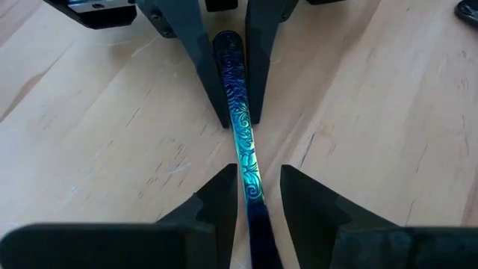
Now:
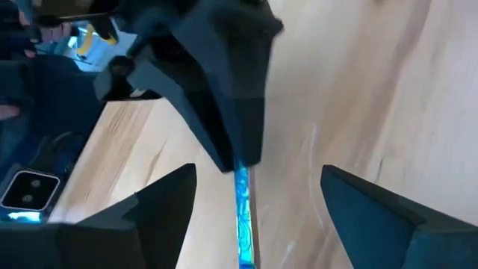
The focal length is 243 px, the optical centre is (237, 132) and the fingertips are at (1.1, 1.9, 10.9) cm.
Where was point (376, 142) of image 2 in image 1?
[312, 117]
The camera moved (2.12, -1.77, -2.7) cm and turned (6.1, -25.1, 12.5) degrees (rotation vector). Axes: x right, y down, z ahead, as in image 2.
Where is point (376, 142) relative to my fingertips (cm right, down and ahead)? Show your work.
Same point in image 1: (312, 117)
Lens distortion: small
With the camera's turn undone = (312, 117) rotated by (-6.1, 25.1, -12.5) degrees = (452, 108)
Disparity in x = 452 − 376 = 76 px
Pixels from centre = 452 − 237 = 215 px
Depth = (focal length × move right − pixels from centre × move ahead) ÷ disparity = (243 × 2.12 − 215 × (-2.7)) ÷ 76 = (515.16 − (-580.5)) ÷ 76 = 1095.66 ÷ 76 = 14.4 cm
Right of the camera = (x − centre x) × depth ÷ focal length = (376 − 237) × 14.4 ÷ 243 = 8.2 cm
Down from the camera = (y − centre y) × depth ÷ focal length = (142 − 132) × 14.4 ÷ 243 = 0.6 cm
From the fingertips = (right, down, depth) − fingertips = (8.2, 0.6, 14.4) − (1.1, 1.9, 10.9) = (7.1, -1.3, 3.5) cm
Between the fingers? no
